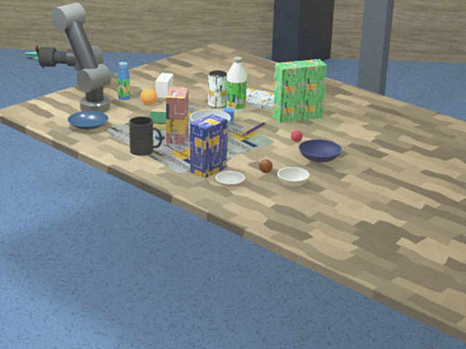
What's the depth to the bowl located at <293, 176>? 2.76 m.
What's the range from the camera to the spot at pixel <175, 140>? 2.97 m.
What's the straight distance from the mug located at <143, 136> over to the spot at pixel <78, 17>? 0.57 m.
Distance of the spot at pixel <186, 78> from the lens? 3.53 m.
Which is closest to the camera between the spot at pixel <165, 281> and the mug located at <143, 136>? The mug located at <143, 136>.
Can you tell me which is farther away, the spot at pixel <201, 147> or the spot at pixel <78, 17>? The spot at pixel <78, 17>.
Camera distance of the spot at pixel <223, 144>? 2.77 m.
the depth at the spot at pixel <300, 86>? 3.12 m.
